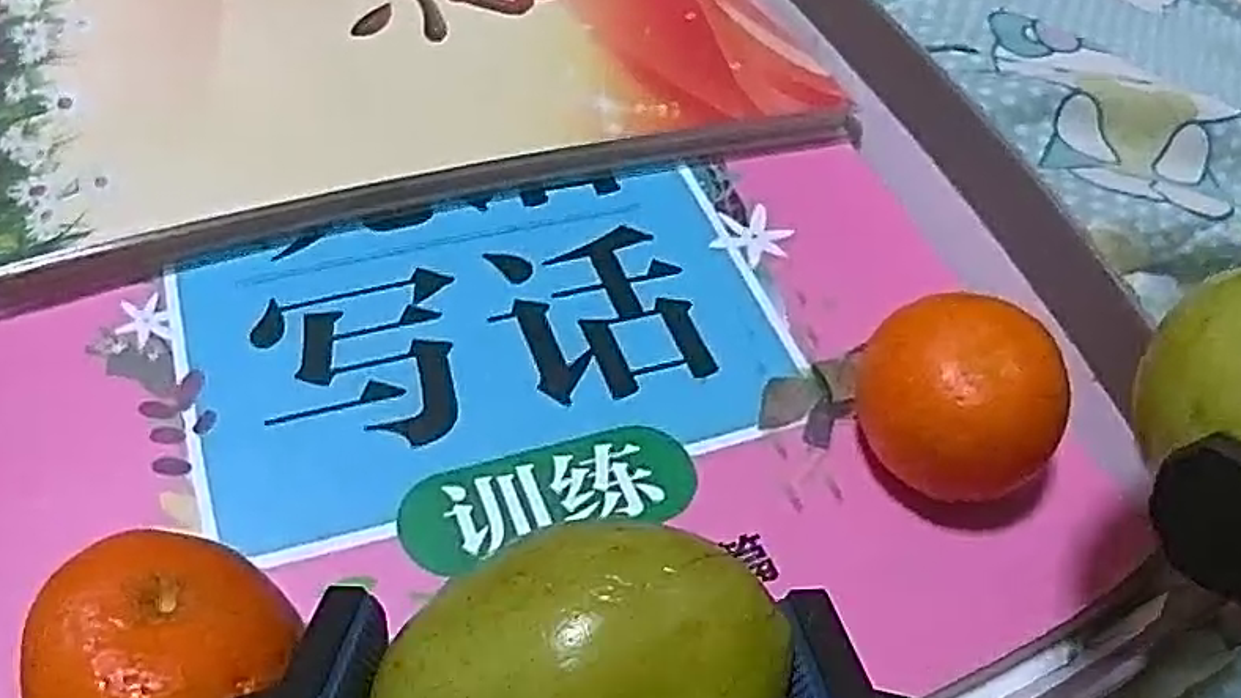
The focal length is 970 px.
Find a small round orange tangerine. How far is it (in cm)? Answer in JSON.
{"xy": [959, 375], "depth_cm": 15.5}
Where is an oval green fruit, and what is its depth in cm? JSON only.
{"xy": [574, 689], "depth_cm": 9.5}
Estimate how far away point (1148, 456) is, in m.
0.12
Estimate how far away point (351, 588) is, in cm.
11.3
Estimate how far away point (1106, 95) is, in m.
0.24
